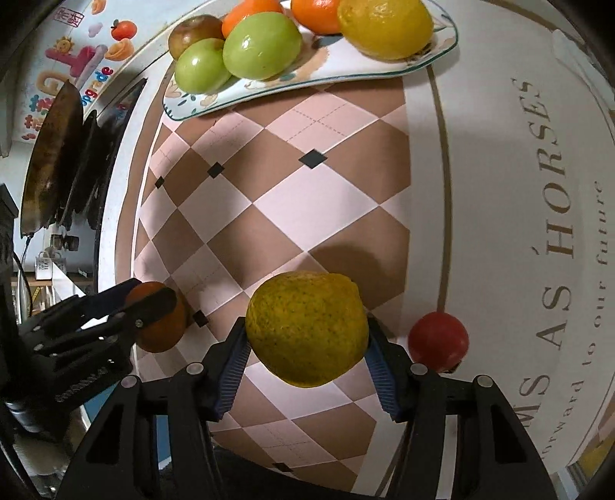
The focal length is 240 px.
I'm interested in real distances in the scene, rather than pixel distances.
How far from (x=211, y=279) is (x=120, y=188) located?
224 mm

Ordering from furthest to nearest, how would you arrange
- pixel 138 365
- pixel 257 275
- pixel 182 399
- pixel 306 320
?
pixel 138 365
pixel 257 275
pixel 306 320
pixel 182 399

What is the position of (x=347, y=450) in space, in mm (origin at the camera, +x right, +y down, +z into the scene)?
(29, 133, 127)

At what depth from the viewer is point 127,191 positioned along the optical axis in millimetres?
229

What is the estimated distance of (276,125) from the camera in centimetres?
15.2

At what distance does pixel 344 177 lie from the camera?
5.29 inches

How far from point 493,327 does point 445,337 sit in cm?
4.3

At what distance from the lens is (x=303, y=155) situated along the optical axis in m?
0.144

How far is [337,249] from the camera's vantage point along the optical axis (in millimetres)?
135

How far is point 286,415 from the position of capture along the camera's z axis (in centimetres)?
14.4

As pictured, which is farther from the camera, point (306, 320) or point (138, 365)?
point (138, 365)

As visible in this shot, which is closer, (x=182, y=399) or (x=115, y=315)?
(x=182, y=399)

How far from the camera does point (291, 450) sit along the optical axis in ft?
0.466

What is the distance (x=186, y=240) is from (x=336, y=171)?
0.427 ft

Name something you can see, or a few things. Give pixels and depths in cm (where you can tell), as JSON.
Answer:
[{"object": "yellow-green speckled citrus", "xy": [306, 327], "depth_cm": 8.3}, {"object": "small red tomato", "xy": [438, 340], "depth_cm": 9.4}, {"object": "dark pan", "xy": [52, 154]}]

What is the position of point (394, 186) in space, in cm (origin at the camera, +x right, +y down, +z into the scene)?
(5.0, -4.3, 12.4)

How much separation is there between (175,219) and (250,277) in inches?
3.83

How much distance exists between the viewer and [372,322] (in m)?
0.105
